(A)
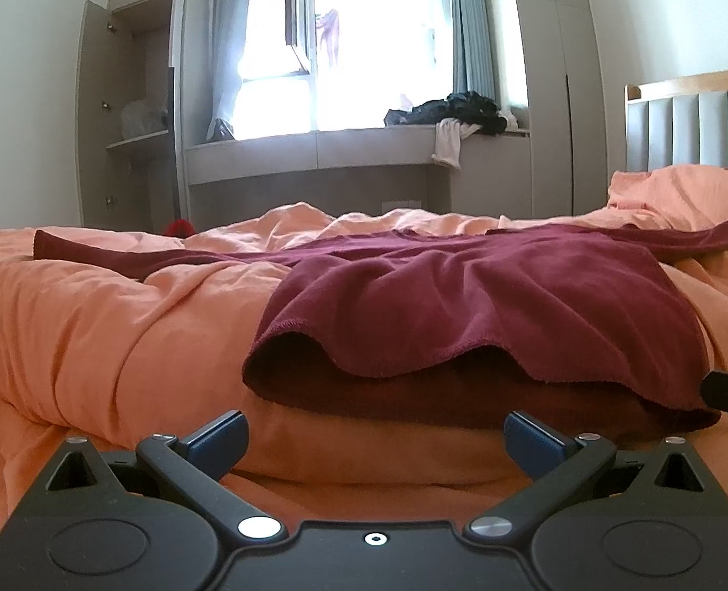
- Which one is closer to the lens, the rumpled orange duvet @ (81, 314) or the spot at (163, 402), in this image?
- The spot at (163, 402).
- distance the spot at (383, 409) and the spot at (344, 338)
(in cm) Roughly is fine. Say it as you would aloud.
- Five centimetres.
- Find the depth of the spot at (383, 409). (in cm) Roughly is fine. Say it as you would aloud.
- Twenty-one centimetres.
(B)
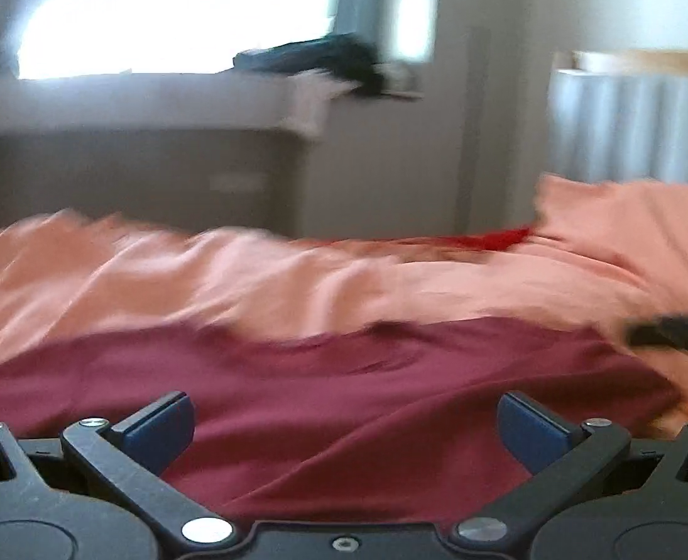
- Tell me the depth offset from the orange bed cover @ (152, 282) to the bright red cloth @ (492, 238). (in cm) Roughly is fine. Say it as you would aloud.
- Ninety-one centimetres.
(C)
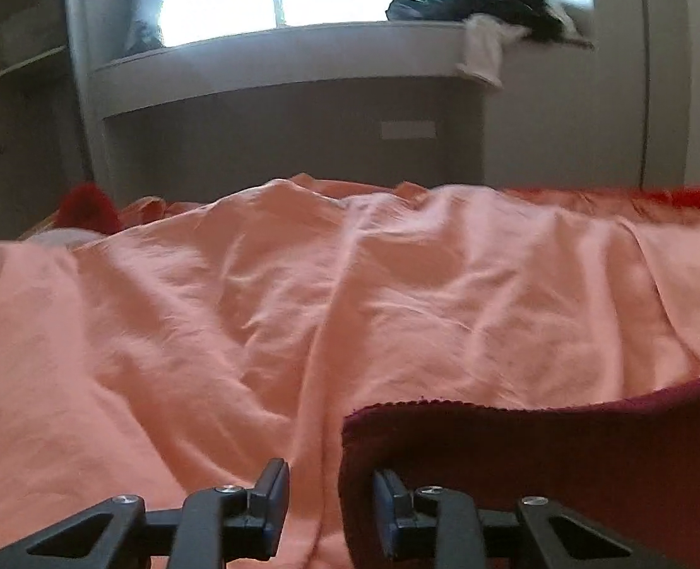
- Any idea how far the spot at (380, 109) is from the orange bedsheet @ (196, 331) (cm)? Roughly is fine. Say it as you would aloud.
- One hundred eighty-eight centimetres.
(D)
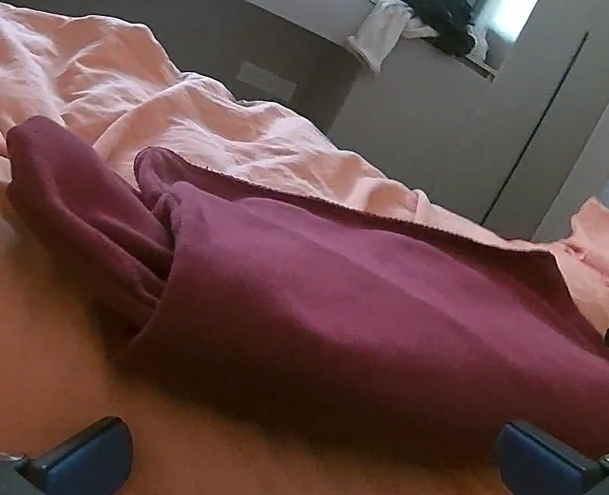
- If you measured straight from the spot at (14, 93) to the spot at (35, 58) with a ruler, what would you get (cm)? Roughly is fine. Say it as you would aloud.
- Sixteen centimetres.
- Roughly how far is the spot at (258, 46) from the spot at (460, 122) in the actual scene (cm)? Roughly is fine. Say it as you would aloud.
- Eighty-nine centimetres.
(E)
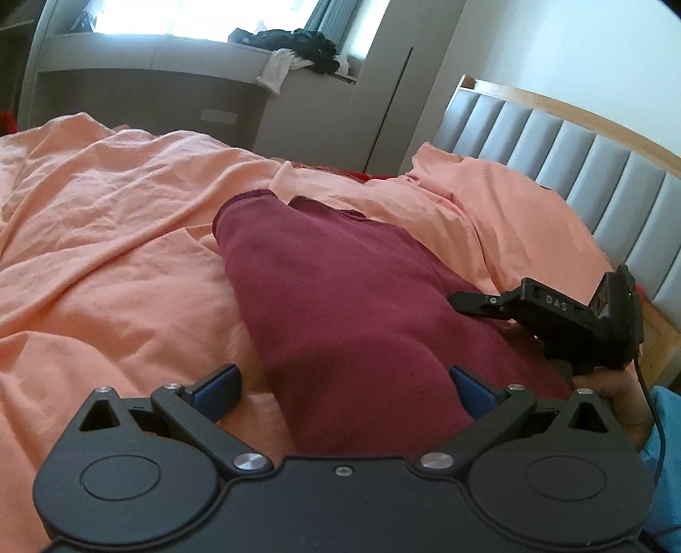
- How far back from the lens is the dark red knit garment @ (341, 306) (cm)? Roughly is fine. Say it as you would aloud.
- Fifteen centimetres.
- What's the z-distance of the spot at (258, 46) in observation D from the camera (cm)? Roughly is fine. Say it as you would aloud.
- Two hundred twenty-eight centimetres.
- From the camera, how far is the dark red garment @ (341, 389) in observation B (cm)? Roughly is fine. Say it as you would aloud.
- Thirty-three centimetres.
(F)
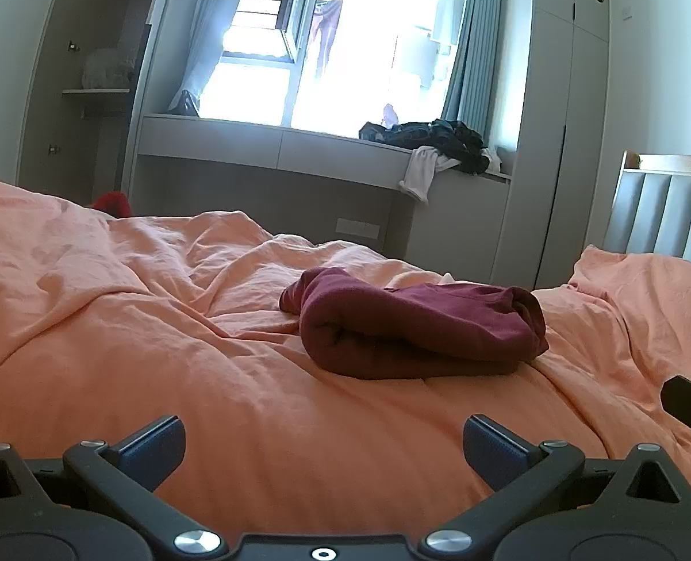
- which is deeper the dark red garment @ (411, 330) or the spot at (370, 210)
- The spot at (370, 210).
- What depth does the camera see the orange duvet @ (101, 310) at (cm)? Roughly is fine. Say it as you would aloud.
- Thirty-one centimetres.
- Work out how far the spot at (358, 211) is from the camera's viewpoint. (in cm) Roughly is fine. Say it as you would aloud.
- Two hundred fifty-three centimetres.
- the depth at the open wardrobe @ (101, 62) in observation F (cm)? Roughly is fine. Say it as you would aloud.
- One hundred eighty-four centimetres.
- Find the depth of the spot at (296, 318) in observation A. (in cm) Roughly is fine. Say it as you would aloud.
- Twenty-one centimetres.
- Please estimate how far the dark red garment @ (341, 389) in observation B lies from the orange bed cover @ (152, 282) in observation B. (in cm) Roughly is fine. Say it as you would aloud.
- Twenty-seven centimetres.
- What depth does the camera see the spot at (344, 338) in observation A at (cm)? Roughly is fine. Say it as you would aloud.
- Twenty-two centimetres.
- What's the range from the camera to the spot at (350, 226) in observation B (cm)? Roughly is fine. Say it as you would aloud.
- One hundred eighty-nine centimetres.
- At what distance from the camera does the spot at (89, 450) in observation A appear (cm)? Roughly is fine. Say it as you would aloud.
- Seven centimetres.
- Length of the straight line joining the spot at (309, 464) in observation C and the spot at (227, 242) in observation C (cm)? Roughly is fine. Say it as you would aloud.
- Thirty-two centimetres.
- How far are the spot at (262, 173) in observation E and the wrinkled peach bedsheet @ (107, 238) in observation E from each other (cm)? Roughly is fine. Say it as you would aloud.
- Thirty-one centimetres.
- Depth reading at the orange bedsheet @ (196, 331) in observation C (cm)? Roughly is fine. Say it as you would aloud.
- Thirty-nine centimetres.
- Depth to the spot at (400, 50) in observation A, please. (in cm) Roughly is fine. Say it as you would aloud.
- Two hundred fifty-one centimetres.
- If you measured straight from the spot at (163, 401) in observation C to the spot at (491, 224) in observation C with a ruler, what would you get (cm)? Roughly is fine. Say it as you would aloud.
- Thirty-nine centimetres.
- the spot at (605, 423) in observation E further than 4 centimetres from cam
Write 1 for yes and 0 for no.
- 1
